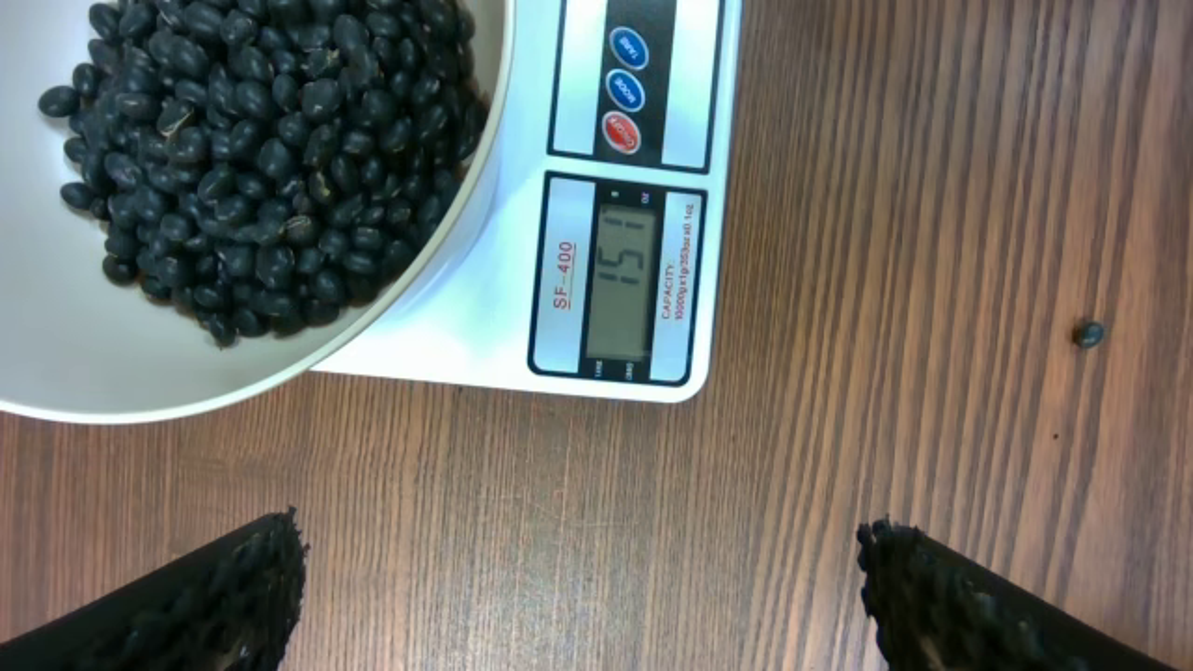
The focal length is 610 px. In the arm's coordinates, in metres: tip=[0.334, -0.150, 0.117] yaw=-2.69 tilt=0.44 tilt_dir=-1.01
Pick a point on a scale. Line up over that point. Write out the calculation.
Scale: pixel (569, 310)
Spot straight below the gripper: (614, 425)
Error right in the picture ≈ -0.015 m
Error up in the picture ≈ 0.042 m
Picture right, in the arm's axes = (cos(yaw), sin(yaw)) = (cos(-2.69), sin(-2.69)) = (-0.900, -0.436)
Picture up, in the arm's axes = (-sin(yaw), cos(yaw)) = (0.436, -0.900)
Move = error right * picture right + error up * picture up = -0.015 * (-0.900, -0.436) + 0.042 * (0.436, -0.900) = (0.032, -0.031) m
Goal = tip + move = (0.334, -0.150) + (0.032, -0.031) = (0.366, -0.181) m
Length of the move = sqrt(0.032^2 + (-0.031)^2) = 0.045 m
Lined up to begin with (within 0.02 m)? 0.045 >= 0.02, so no
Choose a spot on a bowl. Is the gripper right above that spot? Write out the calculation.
Bowl: pixel (109, 362)
Spot straight below the gripper: (614, 425)
Error right in the picture ≈ -0.124 m
Error up in the picture ≈ 0.026 m
Picture right, in the arm's axes = (cos(yaw), sin(yaw)) = (cos(-2.69), sin(-2.69)) = (-0.900, -0.436)
Picture up, in the arm's axes = (-sin(yaw), cos(yaw)) = (0.436, -0.900)
Move = error right * picture right + error up * picture up = -0.124 * (-0.900, -0.436) + 0.026 * (0.436, -0.900) = (0.123, 0.031) m
Goal = tip + move = (0.334, -0.150) + (0.123, 0.031) = (0.457, -0.119) m
Length of the move = sqrt(0.123^2 + 0.031^2) = 0.127 m
Lined up (within 0.02 m)? 0.127 >= 0.02, so no
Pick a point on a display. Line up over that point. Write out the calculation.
Display: pixel (627, 226)
Spot straight below the gripper: (614, 425)
Error right in the picture ≈ 0.004 m
Error up in the picture ≈ 0.070 m
Picture right, in the arm's axes = (cos(yaw), sin(yaw)) = (cos(-2.69), sin(-2.69)) = (-0.900, -0.436)
Picture up, in the arm's axes = (-sin(yaw), cos(yaw)) = (0.436, -0.900)
Move = error right * picture right + error up * picture up = 0.004 * (-0.900, -0.436) + 0.070 * (0.436, -0.900) = (0.027, -0.065) m
Goal = tip + move = (0.334, -0.150) + (0.027, -0.065) = (0.361, -0.215) m
Length of the move = sqrt(0.027^2 + (-0.065)^2) = 0.070 m
Lined up to begin with (within 0.02 m)? 0.070 >= 0.02, so no
